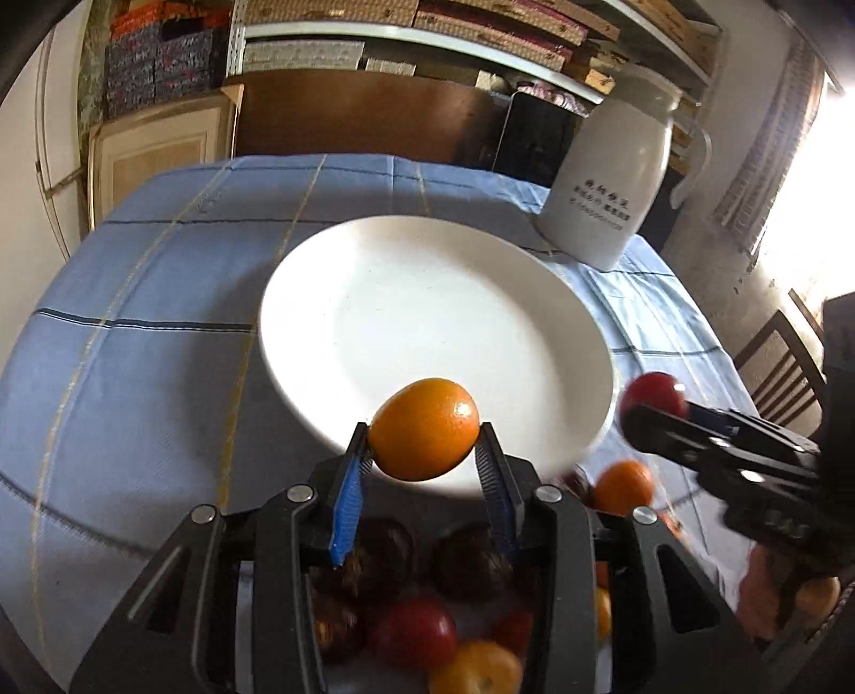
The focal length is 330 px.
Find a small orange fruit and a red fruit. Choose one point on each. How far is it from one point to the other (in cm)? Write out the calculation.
Small orange fruit: pixel (422, 432), depth: about 10.0 cm
Red fruit: pixel (512, 625), depth: about 11.3 cm
Difference in the image plane: about 11.5 cm
Depth difference = 11.3 - 10.0 = 1.3 cm
Distance = sqrt(difference in the image plane^2 + depth difference^2) = sqrt(11.5^2 + 1.3^2) = 11.6 cm
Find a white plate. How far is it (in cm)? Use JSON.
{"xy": [378, 305], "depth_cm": 24.9}
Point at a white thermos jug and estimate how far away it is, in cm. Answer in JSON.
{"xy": [607, 184], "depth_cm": 32.0}
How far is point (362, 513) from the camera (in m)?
0.16
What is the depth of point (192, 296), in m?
0.22
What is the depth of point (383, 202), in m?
0.39
